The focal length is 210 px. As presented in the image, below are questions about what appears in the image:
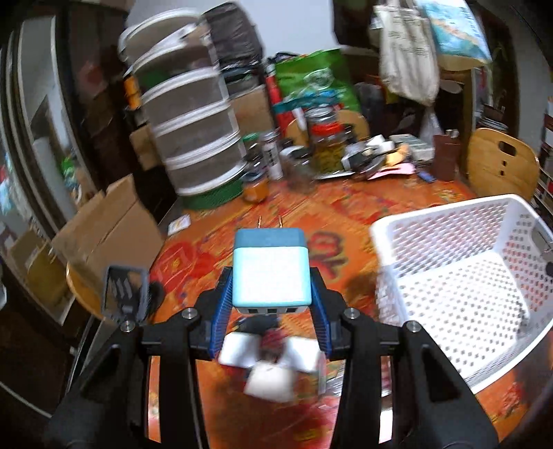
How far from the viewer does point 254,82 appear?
0.81 metres

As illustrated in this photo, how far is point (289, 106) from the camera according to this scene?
3.115 ft

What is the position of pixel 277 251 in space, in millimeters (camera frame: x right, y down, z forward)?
(4, 18, 110)

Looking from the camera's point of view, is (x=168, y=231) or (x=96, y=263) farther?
(x=168, y=231)

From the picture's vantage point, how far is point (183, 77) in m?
0.41

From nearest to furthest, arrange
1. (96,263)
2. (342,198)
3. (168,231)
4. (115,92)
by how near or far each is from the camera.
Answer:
(96,263), (342,198), (168,231), (115,92)

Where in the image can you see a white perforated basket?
[449,303]

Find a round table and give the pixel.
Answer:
[242, 221]

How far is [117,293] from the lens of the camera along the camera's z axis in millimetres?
309

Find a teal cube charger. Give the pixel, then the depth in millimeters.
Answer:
[269,272], 103 millimeters

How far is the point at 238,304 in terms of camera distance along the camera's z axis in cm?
9.6

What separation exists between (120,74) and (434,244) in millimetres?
1500

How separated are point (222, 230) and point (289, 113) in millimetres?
749

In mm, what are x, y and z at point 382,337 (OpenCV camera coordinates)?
(43, 46, 63)

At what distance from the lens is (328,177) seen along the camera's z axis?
590 millimetres

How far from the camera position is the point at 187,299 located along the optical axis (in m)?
0.35

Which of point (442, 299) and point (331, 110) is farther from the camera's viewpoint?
point (331, 110)

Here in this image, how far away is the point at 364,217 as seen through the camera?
42.1cm

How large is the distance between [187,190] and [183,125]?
0.650ft

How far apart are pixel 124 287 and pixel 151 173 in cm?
94.7
